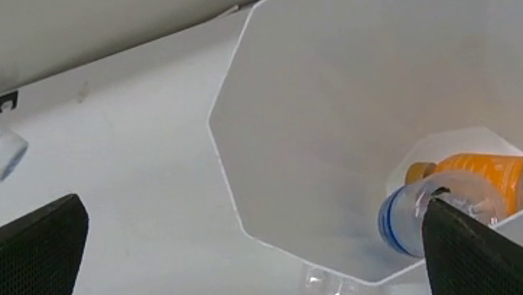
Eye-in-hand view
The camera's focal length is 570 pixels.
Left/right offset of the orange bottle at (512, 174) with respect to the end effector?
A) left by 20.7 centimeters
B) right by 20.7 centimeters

B

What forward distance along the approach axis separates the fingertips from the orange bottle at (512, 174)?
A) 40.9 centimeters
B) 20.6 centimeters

B

